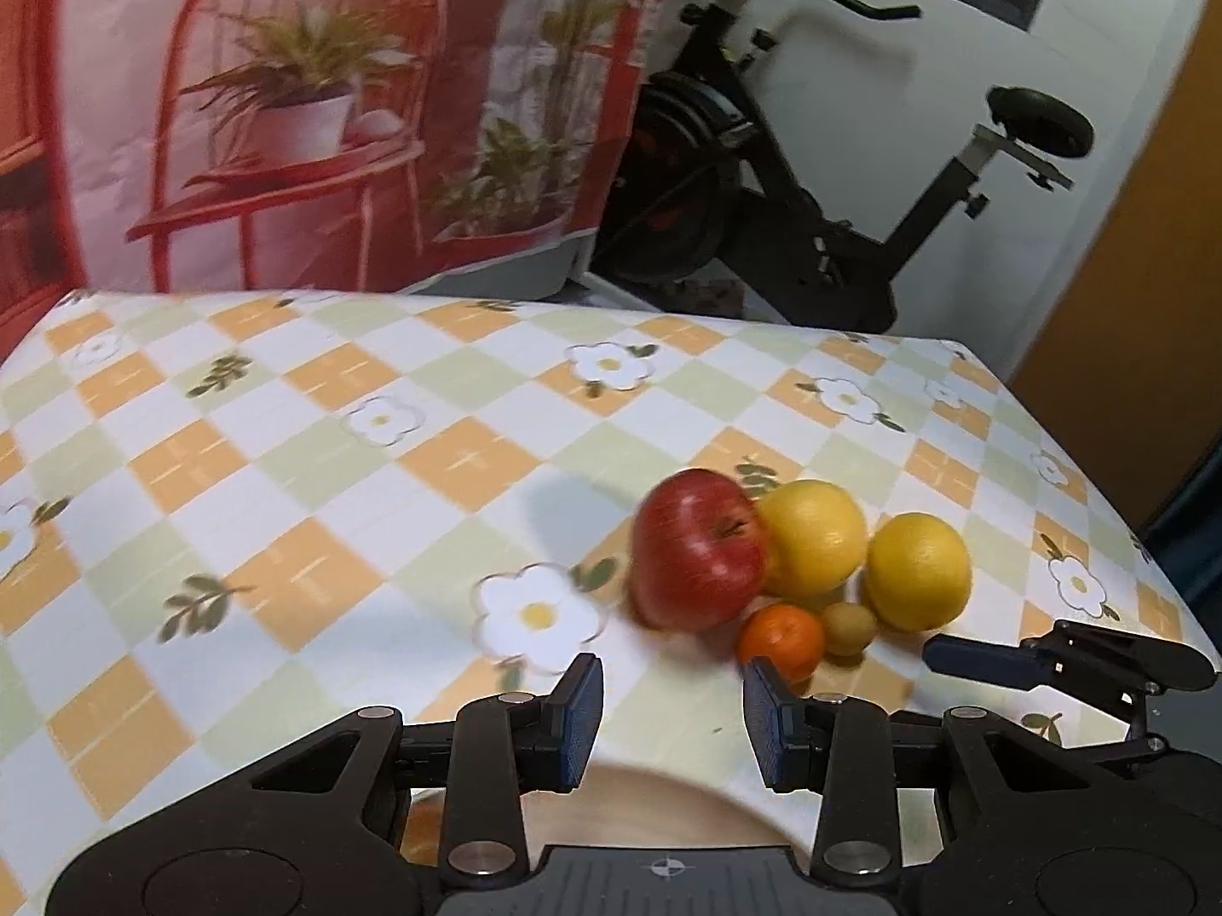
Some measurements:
(1) If someone looks at a mirrored copy of this photo, which side, right or left, should they search for the small round brownish fruit at column 850, row 626?
Solution: left
(2) Would pulling the small round brownish fruit at column 850, row 626 to the right bring it closer to the centre of the photo?
Solution: no
